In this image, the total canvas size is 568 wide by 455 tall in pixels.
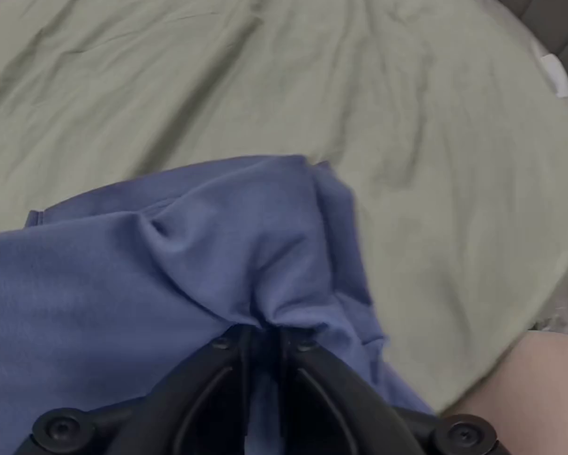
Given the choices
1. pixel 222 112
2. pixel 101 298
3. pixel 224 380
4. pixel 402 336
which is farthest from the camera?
pixel 222 112

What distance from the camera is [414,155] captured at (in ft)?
0.549

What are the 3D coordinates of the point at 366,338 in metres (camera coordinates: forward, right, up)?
(0.109, 0.037, -0.049)

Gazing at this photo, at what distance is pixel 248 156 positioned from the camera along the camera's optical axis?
149 mm

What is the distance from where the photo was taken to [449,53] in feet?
0.751

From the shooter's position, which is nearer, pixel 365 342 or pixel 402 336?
pixel 365 342

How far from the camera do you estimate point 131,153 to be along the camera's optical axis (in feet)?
0.458

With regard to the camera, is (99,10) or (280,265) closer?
(280,265)

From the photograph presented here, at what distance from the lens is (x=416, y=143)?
0.171 m

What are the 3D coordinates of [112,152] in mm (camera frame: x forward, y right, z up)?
(139, -106, 45)

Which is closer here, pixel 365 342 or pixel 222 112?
pixel 365 342

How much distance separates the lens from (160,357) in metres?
0.092

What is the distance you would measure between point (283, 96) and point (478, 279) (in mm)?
183

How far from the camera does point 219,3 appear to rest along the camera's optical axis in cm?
19.8

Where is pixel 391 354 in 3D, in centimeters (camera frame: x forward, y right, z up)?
(12.8, 5.9, -7.0)

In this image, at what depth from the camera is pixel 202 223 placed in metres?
0.091

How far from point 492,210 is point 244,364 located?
0.675 feet

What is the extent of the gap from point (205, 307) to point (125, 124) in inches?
5.20

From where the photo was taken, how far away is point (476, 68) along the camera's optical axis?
23.3cm

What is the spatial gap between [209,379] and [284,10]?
0.290 metres

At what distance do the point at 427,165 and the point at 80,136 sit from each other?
243 millimetres

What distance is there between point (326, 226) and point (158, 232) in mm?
67

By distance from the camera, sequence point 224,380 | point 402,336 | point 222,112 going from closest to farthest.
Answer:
1. point 224,380
2. point 402,336
3. point 222,112
